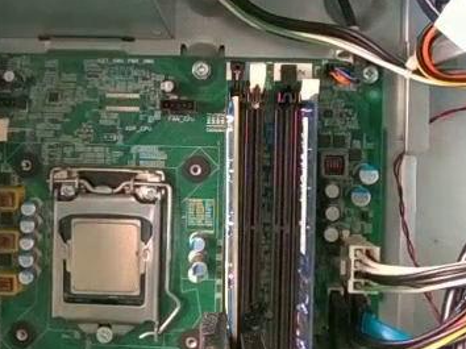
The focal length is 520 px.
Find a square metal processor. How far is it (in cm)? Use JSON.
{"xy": [104, 246], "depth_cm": 22.3}
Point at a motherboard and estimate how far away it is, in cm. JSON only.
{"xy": [51, 215], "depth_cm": 22.8}
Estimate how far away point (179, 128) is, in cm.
22.8
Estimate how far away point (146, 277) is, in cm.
22.3
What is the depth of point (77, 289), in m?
0.223
